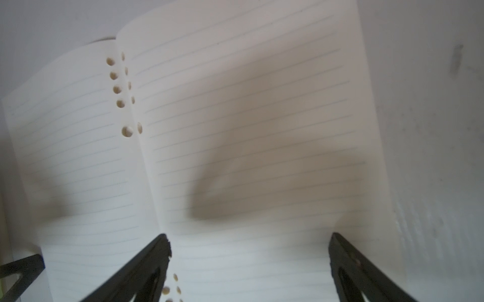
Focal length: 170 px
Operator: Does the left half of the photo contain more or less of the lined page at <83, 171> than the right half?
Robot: more
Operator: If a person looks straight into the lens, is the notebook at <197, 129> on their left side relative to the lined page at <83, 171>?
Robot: yes
